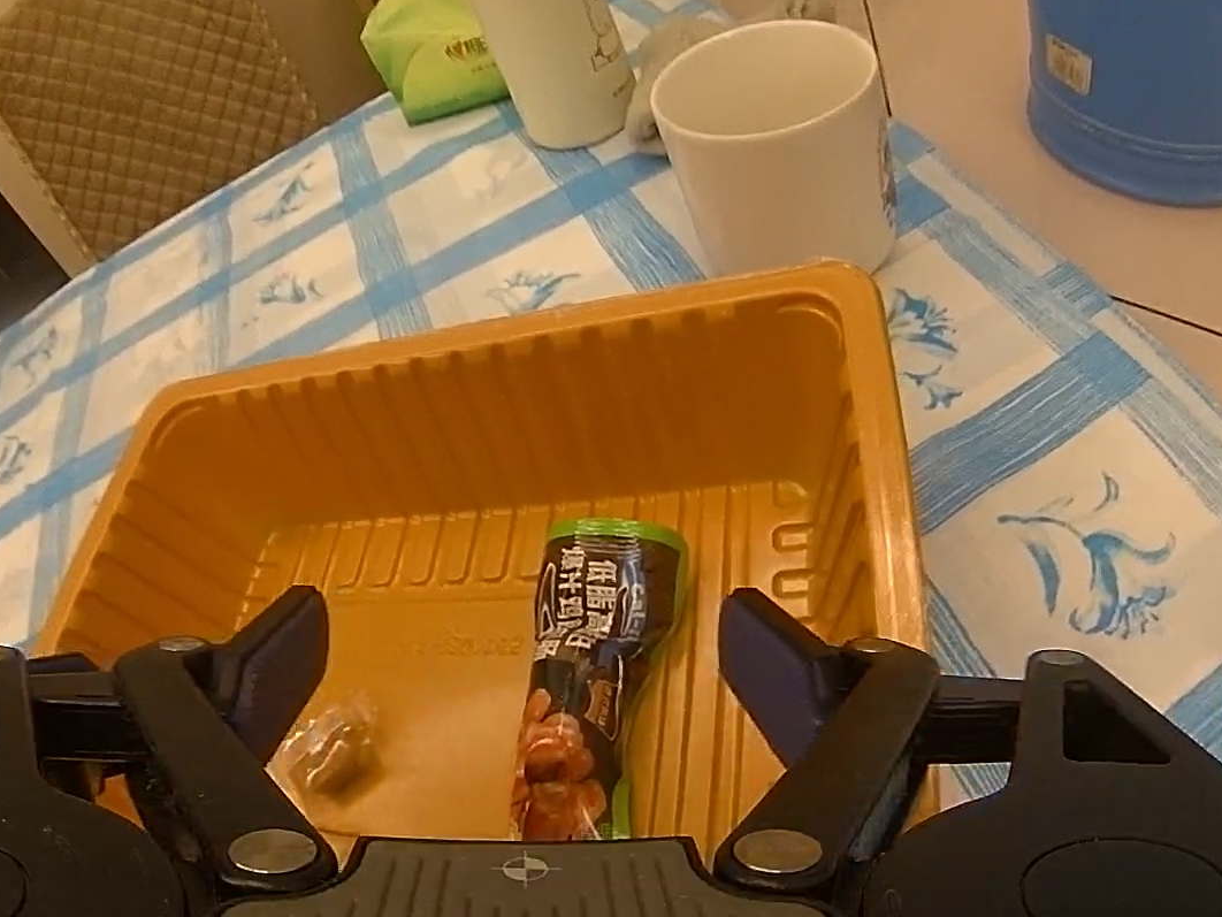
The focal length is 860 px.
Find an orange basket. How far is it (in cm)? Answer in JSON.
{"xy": [401, 475], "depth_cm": 31.2}
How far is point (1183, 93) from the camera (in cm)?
24.6
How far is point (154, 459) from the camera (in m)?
0.315
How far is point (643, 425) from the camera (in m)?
0.272
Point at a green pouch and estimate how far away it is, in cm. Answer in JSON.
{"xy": [426, 44], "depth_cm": 50.9}
